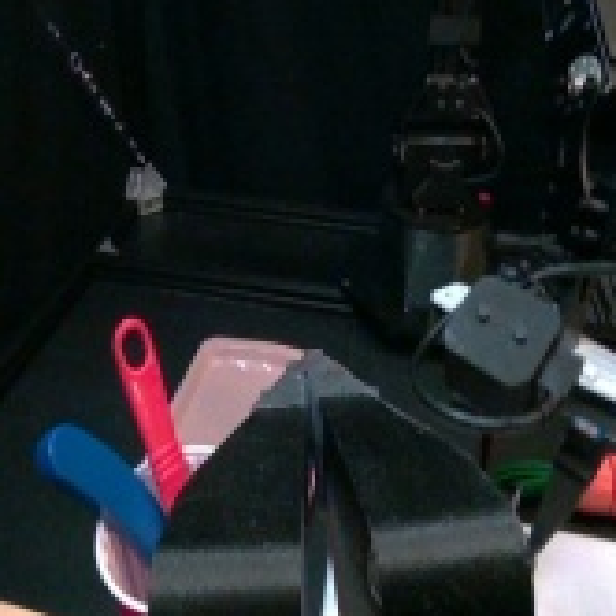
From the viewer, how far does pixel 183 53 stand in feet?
2.703

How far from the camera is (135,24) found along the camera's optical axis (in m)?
0.782

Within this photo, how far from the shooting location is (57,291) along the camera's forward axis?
0.652 m

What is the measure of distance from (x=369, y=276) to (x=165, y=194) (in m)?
0.343

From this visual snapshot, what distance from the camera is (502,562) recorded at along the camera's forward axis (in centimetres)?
7.3

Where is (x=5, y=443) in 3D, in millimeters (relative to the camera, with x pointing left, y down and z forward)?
(273, 91, 516)

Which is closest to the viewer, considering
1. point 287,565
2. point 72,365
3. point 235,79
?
point 287,565

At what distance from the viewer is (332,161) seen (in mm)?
832

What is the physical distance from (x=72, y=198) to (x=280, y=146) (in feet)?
0.966

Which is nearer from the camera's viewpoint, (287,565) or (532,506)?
(287,565)

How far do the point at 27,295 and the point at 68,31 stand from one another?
0.237 m

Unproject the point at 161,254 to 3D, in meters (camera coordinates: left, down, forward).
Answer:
(0.190, -0.052, 0.746)

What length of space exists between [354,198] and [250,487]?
775 mm

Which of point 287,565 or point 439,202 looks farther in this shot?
point 439,202

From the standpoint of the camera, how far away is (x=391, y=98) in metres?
0.790

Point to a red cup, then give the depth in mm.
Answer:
[128, 569], 318 mm

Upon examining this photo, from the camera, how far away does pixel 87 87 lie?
70.5cm

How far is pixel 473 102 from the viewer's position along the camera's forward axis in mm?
614
